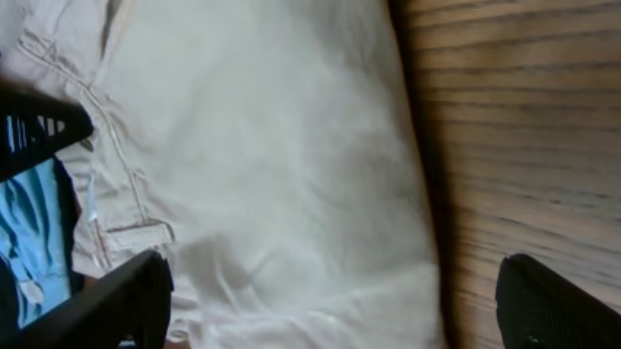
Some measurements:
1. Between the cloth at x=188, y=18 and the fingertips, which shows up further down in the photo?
the fingertips
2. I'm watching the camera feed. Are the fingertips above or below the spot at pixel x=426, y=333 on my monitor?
above
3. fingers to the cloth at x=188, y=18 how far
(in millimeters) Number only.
156
